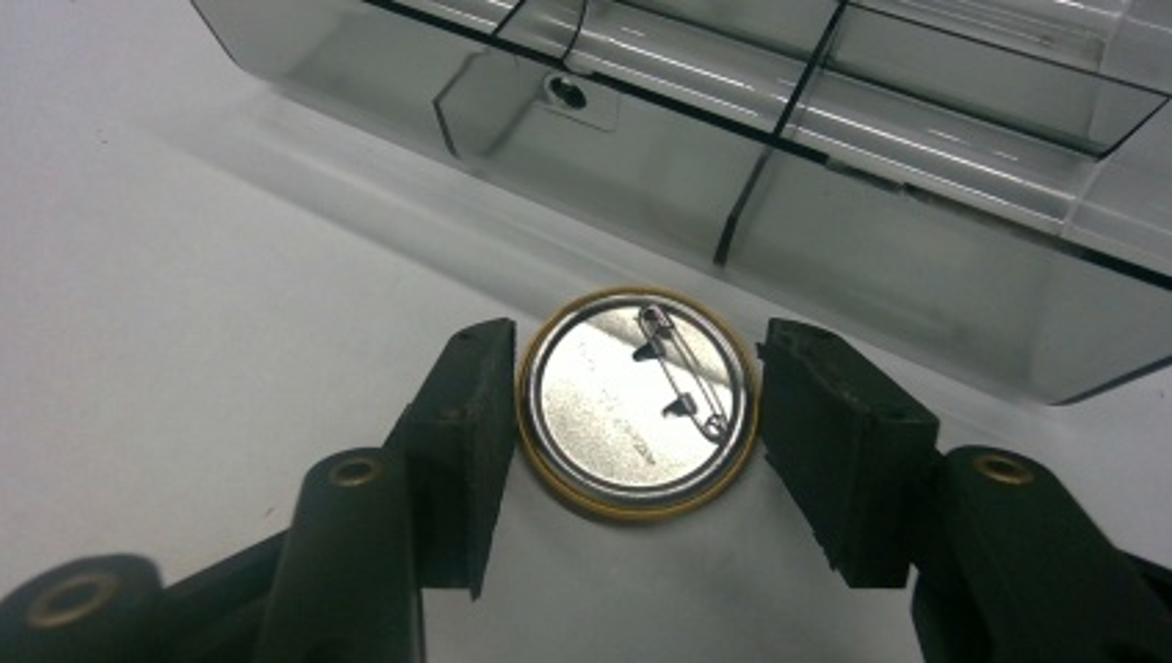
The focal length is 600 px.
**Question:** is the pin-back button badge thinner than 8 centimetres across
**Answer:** yes

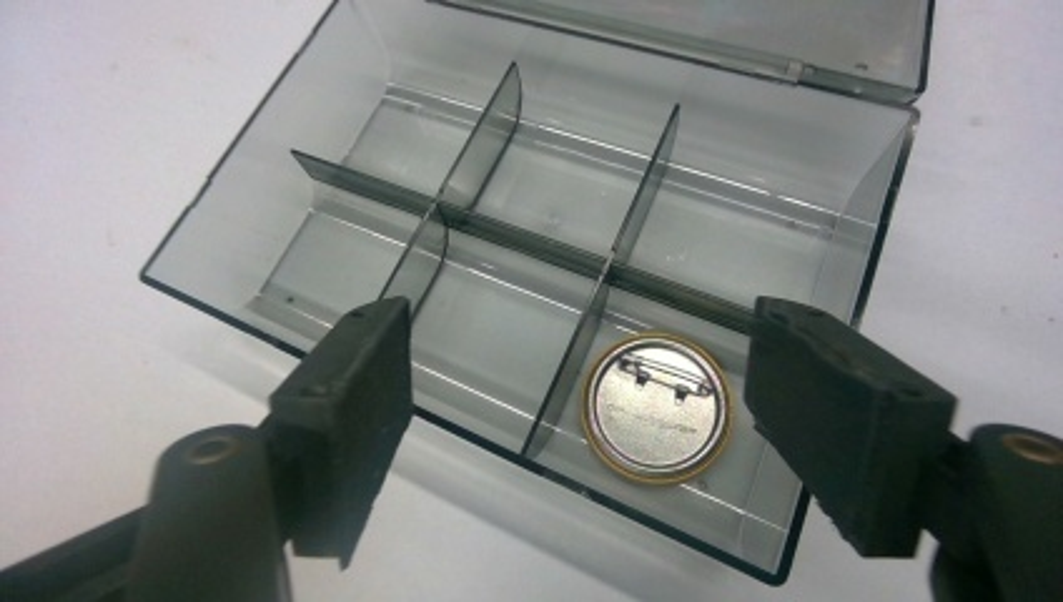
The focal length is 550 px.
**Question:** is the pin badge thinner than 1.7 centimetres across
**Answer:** no

